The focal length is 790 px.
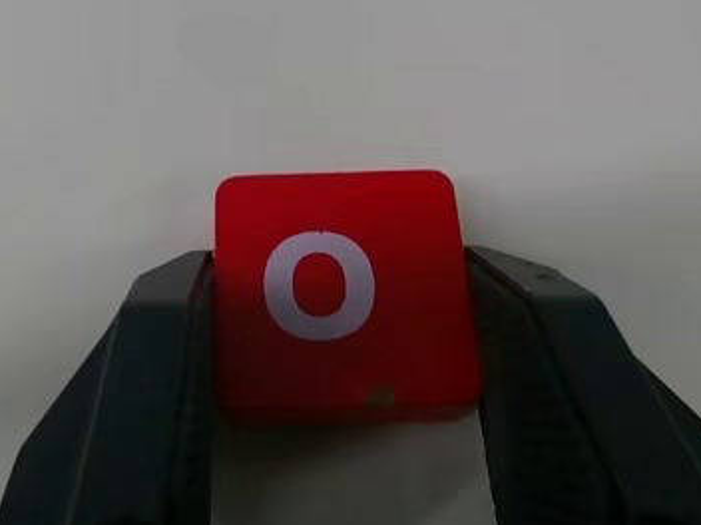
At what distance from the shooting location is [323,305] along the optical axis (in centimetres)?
9.2

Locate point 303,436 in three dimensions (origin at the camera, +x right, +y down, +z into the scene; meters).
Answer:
(-0.007, 0.024, 0.109)

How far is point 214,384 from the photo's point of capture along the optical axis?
8.7 centimetres

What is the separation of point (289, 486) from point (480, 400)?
0.099 feet

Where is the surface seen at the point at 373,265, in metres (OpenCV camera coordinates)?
(0.003, 0.000, 0.095)

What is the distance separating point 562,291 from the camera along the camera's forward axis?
0.081 metres

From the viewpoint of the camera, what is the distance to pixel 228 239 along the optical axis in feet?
0.310

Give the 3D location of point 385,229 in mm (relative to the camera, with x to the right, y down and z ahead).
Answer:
(4, -4, 96)

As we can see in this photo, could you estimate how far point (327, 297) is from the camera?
93mm

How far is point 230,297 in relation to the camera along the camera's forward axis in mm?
92

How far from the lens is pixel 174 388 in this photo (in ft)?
0.219

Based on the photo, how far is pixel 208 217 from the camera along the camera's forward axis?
119 mm

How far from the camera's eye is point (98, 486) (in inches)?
2.36

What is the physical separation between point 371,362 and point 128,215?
0.050m
